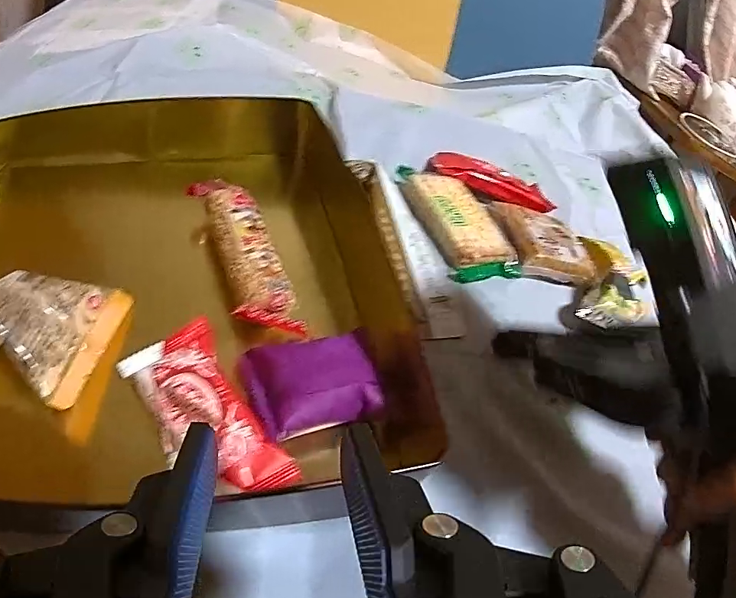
between pixel (199,104) and pixel (649,137) which is further from camera
=> Pixel (649,137) is deeper.
What's the z-distance of pixel (210,572) from the camera?
=> Looks like 15.7 cm.
Estimate the distance between the camera and pixel (279,187).
=> Approximately 32.9 cm.
What's the z-distance of pixel (417,593) from the camera?
=> 6.8 cm from the camera.
I want to know how far pixel (467,272) is from the camera.
=> I'd say 31.0 cm.
Where along the depth axis is pixel (519,590), counting from the camera?
=> It's about 6.7 cm away.
Estimate, in the real 3D scene, the distance from pixel (519,590) to pixel (210,572).
=> Somewhere around 13.8 cm.
how far is pixel (417,593) from pixel (279,187) in real life
=> Roughly 30.0 cm in a straight line.
